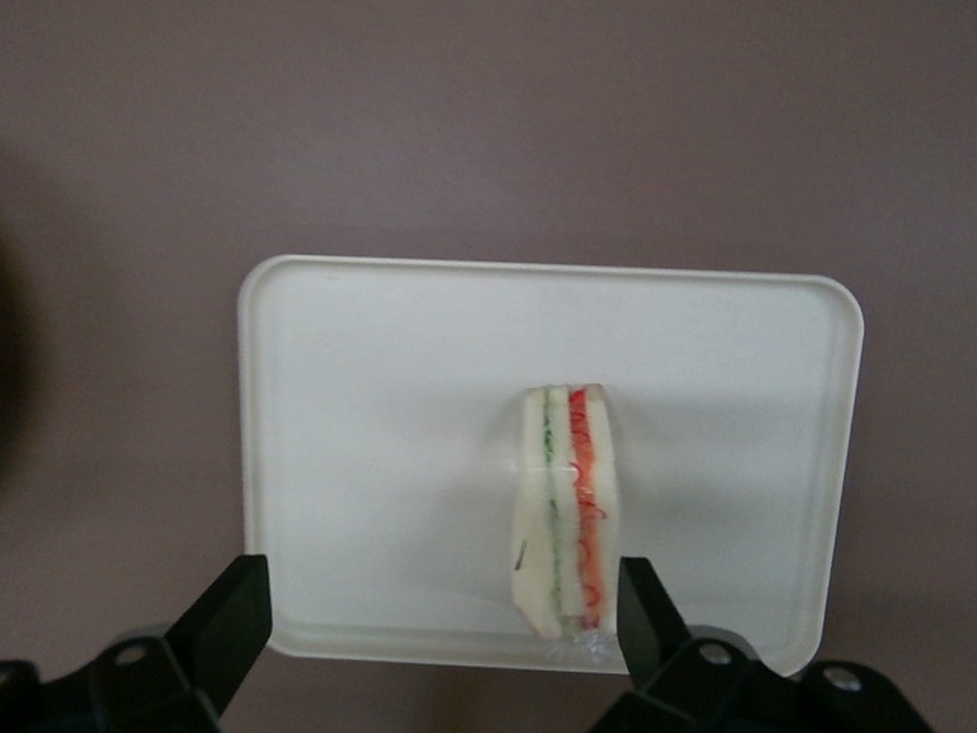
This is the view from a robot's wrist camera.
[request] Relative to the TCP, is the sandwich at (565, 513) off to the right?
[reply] Yep.
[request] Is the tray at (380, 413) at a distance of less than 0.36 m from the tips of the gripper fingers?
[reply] Yep.
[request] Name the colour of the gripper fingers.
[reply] Black
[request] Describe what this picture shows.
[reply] A wrapped sandwich with red and green fillings lies on a white rectangular tray on a brownish surface, with two black gripper fingers at the bottom of the view.
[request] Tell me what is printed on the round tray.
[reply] The tray is rectangular with rounded corners, not round, and no print is visible on it.
